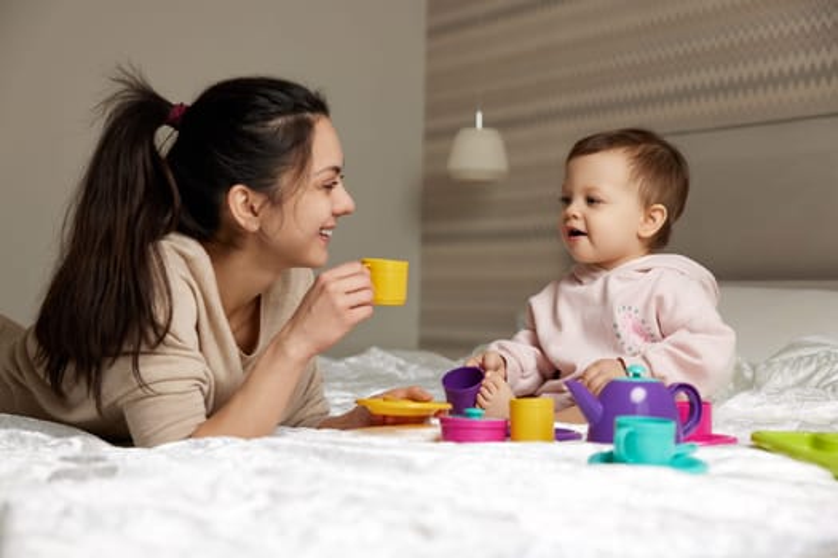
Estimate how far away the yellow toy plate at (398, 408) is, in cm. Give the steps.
Edges: (357, 404), (450, 408)
Real size ≈ 15.0 cm
Size in pixels = sqrt((450 - 357)^2 + (408 - 404)^2) = 93 px
Focal length ≈ 1100 px
Depth = focal length * real size / size in pixels = 1100 * 15.0 / 93 = 177.4 cm
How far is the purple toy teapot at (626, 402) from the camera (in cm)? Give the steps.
Edges: (575, 403), (702, 401)
Real size ≈ 17.7 cm
Size in pixels = sqrt((702 - 575)^2 + (403 - 401)^2) = 127 px
Depth = focal length * real size / size in pixels = 1100 * 17.7 / 127 = 153.3 cm
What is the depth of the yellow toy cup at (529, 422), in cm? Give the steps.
Edges: (509, 419), (554, 419)
Real size ≈ 6.6 cm
Size in pixels = 554 - 509 = 45 px
Depth = focal length * real size / size in pixels = 1100 * 6.6 / 45 = 161.3 cm
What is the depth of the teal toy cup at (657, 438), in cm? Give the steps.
Edges: (613, 444), (692, 449)
Real size ≈ 9.2 cm
Size in pixels = sqrt((692 - 613)^2 + (449 - 444)^2) = 79 px
Depth = focal length * real size / size in pixels = 1100 * 9.2 / 79 = 128.1 cm
